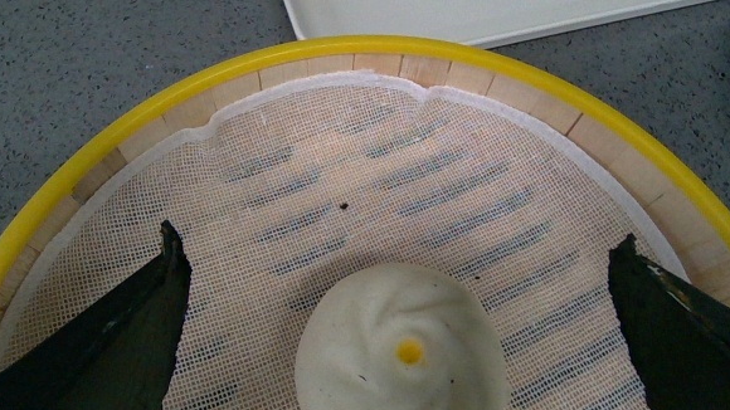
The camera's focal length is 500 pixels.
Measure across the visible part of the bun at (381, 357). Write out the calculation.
True size: about 5.5 cm
Endpoints: (296, 357), (502, 357)
Apparent size = 502 - 296 = 206 px
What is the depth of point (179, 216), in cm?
17.0
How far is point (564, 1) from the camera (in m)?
0.278
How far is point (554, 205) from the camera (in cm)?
18.1
